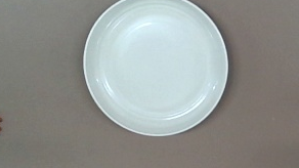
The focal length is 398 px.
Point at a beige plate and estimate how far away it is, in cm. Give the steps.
Location: (156, 66)
Endpoints: (83, 65), (228, 65)
Apparent size = 228 - 83 = 145 px
Physical size ≈ 20.1 cm
Distance = focal length * physical size / apparent size = 398 * 20.1 / 145 = 55.2 cm
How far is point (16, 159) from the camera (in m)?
0.611
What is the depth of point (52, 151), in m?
0.607
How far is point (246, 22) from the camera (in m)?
0.550
